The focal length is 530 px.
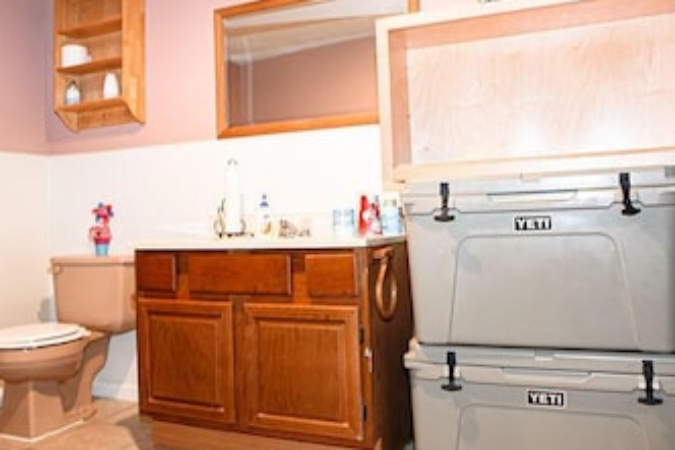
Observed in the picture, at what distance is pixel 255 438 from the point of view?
6.63 ft

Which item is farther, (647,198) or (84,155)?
(84,155)

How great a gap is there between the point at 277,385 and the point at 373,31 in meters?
1.53

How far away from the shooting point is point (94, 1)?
3.05 meters

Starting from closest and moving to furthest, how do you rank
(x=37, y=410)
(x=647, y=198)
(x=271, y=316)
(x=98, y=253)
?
(x=647, y=198) < (x=271, y=316) < (x=37, y=410) < (x=98, y=253)

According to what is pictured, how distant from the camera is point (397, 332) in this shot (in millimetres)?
2047

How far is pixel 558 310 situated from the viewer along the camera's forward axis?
5.40 ft

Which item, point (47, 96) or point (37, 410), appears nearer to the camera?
point (37, 410)

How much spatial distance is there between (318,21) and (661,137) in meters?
1.50

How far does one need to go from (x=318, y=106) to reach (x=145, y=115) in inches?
42.4

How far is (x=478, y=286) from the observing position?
1.71m

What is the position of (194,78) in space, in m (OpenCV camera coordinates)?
(-0.75, -0.78, 2.75)

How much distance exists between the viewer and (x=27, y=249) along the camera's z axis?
10.1 feet

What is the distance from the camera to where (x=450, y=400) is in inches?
70.0

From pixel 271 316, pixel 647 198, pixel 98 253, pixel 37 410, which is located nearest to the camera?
pixel 647 198

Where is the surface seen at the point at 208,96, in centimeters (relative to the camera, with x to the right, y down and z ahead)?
(-67, -67, 271)

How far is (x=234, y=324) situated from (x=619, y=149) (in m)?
1.51

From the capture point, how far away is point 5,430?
247 centimetres

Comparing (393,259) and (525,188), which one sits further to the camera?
(393,259)

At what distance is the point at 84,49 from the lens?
306 cm

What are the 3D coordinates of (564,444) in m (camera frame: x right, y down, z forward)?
(0.69, 0.66, 1.67)

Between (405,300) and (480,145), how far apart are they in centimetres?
68

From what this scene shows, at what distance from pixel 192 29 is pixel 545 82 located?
1803 millimetres
